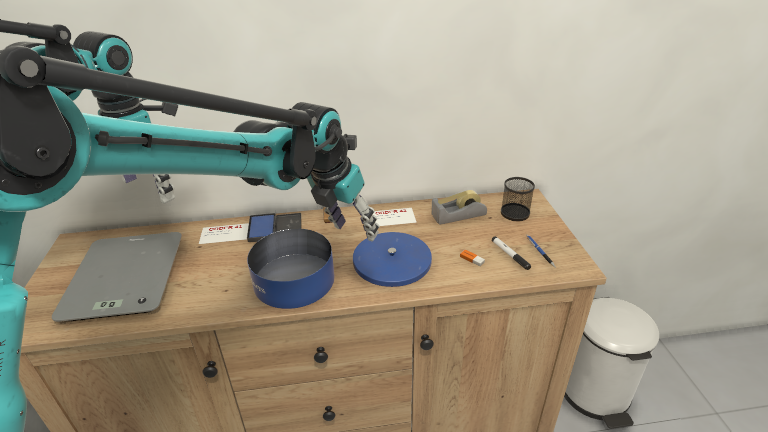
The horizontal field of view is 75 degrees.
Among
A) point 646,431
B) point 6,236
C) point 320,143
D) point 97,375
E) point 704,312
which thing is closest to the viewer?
point 6,236

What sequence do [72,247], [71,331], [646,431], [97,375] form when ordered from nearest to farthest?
1. [71,331]
2. [97,375]
3. [72,247]
4. [646,431]

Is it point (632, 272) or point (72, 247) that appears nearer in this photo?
point (72, 247)

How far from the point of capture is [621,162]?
1531mm

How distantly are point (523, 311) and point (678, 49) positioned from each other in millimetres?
828

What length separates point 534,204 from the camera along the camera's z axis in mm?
1465

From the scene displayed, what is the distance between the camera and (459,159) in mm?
1443

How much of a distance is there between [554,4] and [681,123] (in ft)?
1.91

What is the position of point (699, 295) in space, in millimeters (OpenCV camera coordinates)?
(1232, 310, 1943)

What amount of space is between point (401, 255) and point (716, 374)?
4.884 ft

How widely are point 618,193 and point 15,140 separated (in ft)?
5.29

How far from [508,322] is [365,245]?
16.30 inches

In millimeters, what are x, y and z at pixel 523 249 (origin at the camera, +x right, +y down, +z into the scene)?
(362, 87, 1292)

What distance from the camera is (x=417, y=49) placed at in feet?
4.09

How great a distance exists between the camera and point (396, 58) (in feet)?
4.11

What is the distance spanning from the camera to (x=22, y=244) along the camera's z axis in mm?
1397

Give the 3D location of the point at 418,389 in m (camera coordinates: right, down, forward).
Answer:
(0.094, 0.473, 1.356)

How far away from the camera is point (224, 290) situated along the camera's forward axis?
1.19 metres

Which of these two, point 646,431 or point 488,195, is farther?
point 646,431

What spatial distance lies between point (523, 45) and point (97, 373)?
131.1 cm

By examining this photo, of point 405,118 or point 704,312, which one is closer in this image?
point 405,118

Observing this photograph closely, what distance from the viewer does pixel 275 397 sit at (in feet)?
4.23

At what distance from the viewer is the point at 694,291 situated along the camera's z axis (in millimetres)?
1925
